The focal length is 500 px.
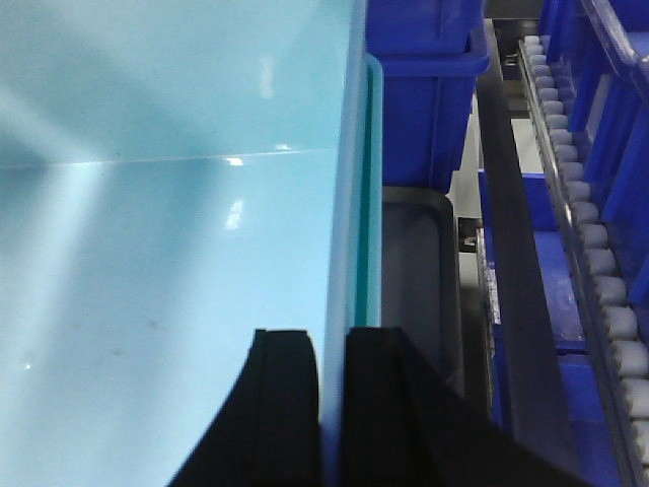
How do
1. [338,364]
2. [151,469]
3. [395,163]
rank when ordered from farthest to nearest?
[395,163] → [151,469] → [338,364]

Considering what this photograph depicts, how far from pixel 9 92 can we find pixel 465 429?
0.24 meters

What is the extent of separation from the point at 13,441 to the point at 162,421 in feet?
0.23

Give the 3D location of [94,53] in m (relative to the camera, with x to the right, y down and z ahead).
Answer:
(-0.099, -0.075, 0.218)

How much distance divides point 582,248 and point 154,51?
18.14 inches

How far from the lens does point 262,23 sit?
207 mm

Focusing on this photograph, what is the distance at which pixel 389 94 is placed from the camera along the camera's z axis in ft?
1.53

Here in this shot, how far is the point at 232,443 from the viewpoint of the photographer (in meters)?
0.08

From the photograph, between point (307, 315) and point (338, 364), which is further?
point (307, 315)

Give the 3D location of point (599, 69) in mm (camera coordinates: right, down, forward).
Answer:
(296, -168, 540)

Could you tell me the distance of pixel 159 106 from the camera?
229mm

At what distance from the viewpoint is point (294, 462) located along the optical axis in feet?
0.24

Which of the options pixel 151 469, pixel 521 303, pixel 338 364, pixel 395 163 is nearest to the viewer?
pixel 338 364

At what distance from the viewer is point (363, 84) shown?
0.720 ft

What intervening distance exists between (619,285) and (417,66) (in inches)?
10.84

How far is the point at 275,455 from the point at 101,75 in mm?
200

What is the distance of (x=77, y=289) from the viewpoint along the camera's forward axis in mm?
236

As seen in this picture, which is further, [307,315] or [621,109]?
[621,109]

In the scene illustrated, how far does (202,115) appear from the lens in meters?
0.23

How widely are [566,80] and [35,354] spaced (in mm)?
665

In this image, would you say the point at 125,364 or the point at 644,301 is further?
the point at 644,301

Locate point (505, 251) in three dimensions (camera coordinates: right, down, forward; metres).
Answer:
(0.167, 0.023, 0.460)

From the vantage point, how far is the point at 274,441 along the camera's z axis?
0.08m
